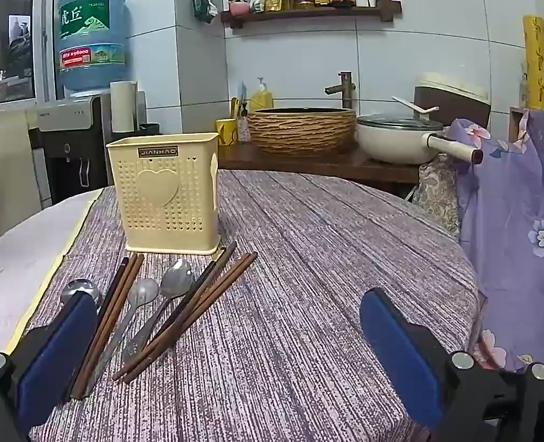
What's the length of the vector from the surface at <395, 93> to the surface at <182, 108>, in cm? approximately 84.5 cm
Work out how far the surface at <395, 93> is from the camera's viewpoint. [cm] approximately 119.7 cm
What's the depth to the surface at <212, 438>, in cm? approximately 18.2 cm
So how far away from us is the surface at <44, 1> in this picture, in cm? approximately 84.5 cm
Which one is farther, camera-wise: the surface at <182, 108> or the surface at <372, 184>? the surface at <182, 108>
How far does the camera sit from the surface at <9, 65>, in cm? approximately 83.4 cm
